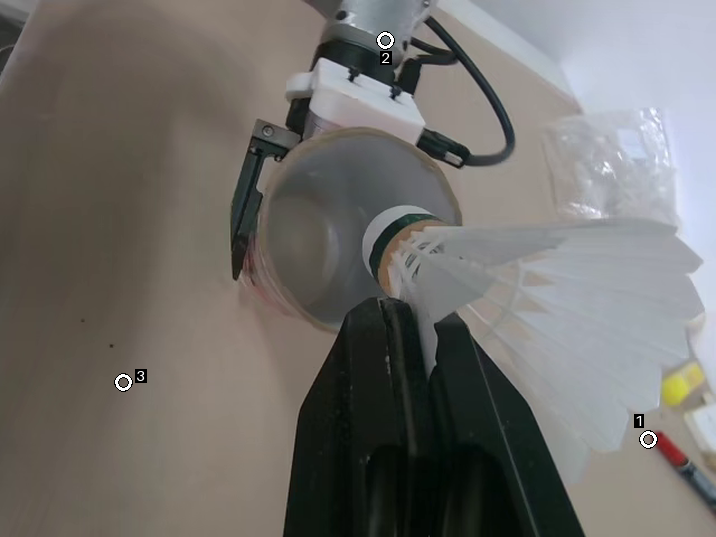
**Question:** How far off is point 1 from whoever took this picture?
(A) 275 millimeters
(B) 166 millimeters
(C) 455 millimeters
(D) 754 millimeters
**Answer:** C

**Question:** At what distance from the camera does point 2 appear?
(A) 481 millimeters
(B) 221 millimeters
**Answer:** B

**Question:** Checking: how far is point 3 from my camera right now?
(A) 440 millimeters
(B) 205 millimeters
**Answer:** B

